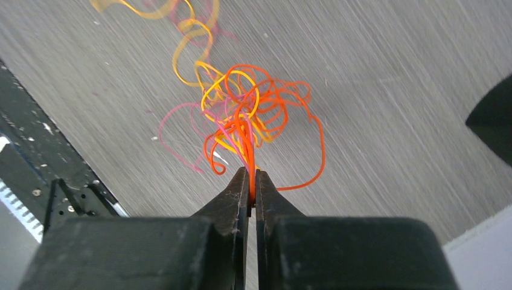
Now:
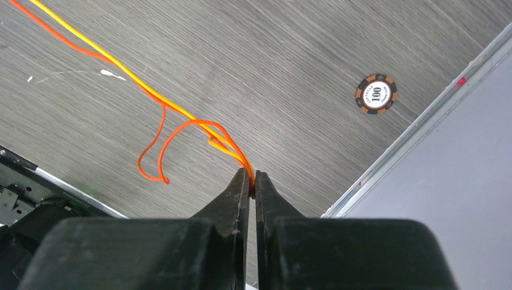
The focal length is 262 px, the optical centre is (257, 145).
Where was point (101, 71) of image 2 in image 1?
[212, 151]
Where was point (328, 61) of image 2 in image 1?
[376, 199]
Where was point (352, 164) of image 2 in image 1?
hidden
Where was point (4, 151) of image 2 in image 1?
[97, 182]
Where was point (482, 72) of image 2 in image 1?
[473, 239]
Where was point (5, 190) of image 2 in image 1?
[82, 214]
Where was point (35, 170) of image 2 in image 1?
[113, 204]
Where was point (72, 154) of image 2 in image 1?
[153, 202]
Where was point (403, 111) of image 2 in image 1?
hidden
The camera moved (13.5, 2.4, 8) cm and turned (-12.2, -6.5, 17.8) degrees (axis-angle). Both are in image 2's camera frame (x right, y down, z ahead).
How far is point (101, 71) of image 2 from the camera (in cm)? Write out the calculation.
Same point in image 1: (212, 151)
Lens distortion: small
Corrected for the turn = (212, 151) rotated by (12.2, 6.5, -17.8) degrees = (237, 105)
Disparity in x = 237 − 101 = 136 px
Pixels from centre = 237 − 257 = -20 px
Depth = (focal length × move right − pixels from centre × move ahead) / disparity = (262 × 13.5 − (-20) × 8) / 136 = (3537 − (-160)) / 136 = 3697 / 136 = 27.2 cm
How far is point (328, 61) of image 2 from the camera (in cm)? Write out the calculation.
Same point in image 1: (376, 199)
Lens distortion: small
Corrected for the turn = (376, 199) rotated by (12.2, 6.5, -17.8) degrees = (416, 99)
Disparity in x = 416 − 328 = 88 px
Pixels from centre = 416 − 257 = 159 px
Depth = (focal length × move right − pixels from centre × move ahead) / disparity = (262 × 13.5 − 159 × 8) / 88 = (3537 − 1272) / 88 = 2265 / 88 = 25.7 cm
